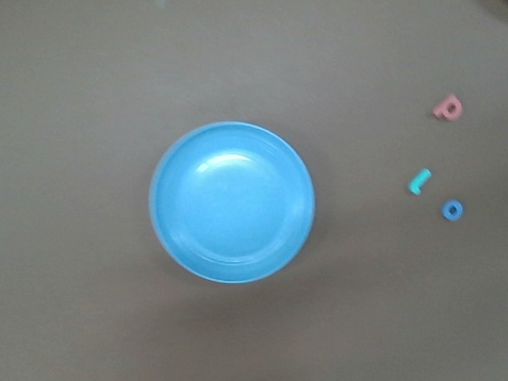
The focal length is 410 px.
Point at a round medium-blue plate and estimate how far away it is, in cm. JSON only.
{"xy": [232, 203], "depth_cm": 52.0}
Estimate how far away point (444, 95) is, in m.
0.506
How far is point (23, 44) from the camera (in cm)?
48.4
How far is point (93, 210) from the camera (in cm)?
52.3
